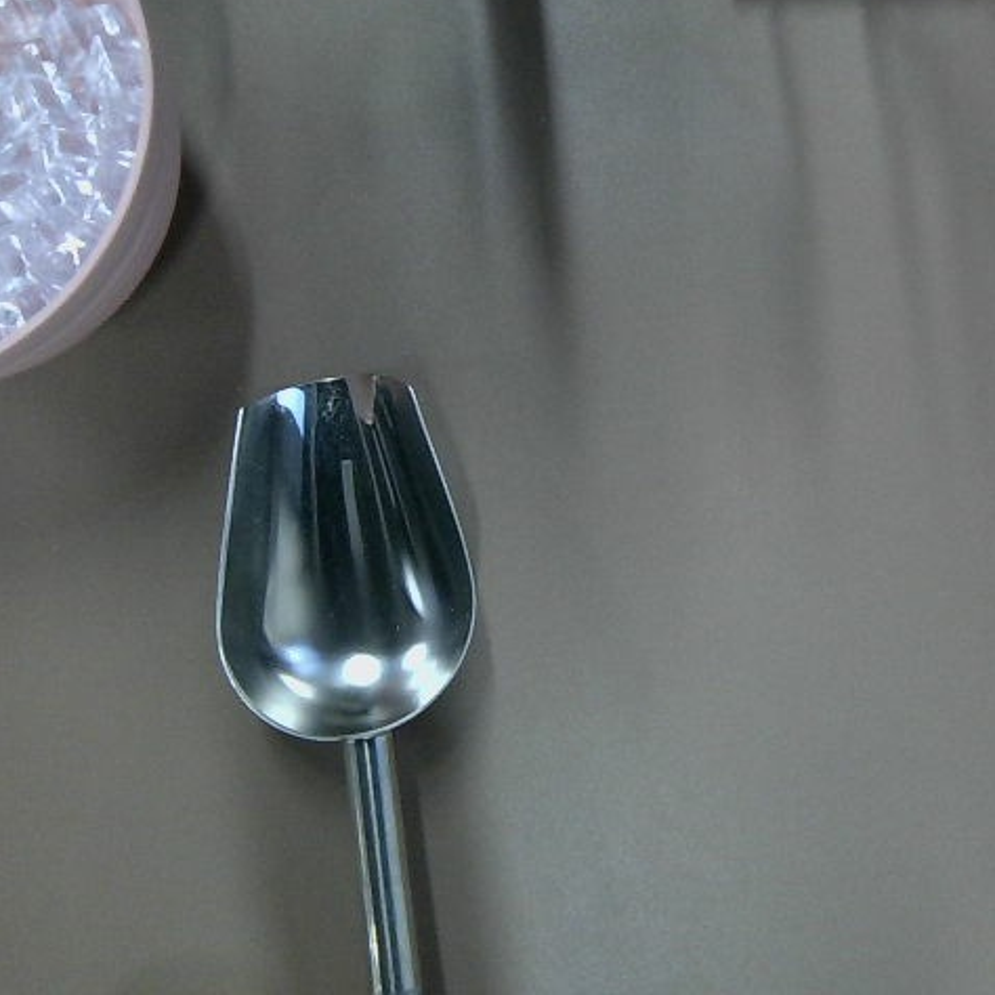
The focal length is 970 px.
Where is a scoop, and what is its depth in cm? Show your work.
Pixel: (345, 601)
Endpoints: (227, 675), (441, 689)
Size in pixels = sqrt((441 - 227)^2 + (689 - 675)^2) = 214 px
Real size ≈ 8.0 cm
Distance from the camera = focal length * real size / size in pixels = 970 * 8.0 / 214 = 36.3 cm
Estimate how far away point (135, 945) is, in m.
0.397
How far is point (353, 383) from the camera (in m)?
0.405
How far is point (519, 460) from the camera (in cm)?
41.6
